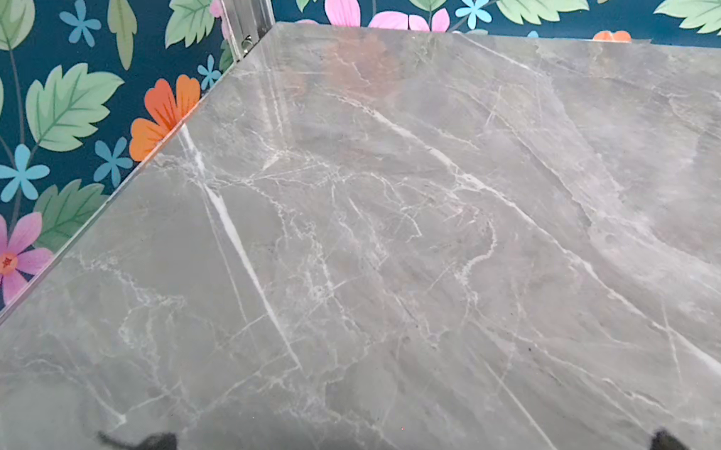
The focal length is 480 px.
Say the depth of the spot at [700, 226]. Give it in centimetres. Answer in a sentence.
I'd say 22.7 centimeters.
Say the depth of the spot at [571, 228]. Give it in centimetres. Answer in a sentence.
I'd say 23.9 centimeters.
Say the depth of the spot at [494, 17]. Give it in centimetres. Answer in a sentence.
I'd say 41.0 centimeters.
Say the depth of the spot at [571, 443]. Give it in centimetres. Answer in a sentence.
I'd say 17.1 centimeters.
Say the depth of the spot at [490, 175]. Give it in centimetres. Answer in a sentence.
I'd say 27.4 centimeters.
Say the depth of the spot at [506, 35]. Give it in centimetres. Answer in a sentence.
I'd say 41.8 centimeters.
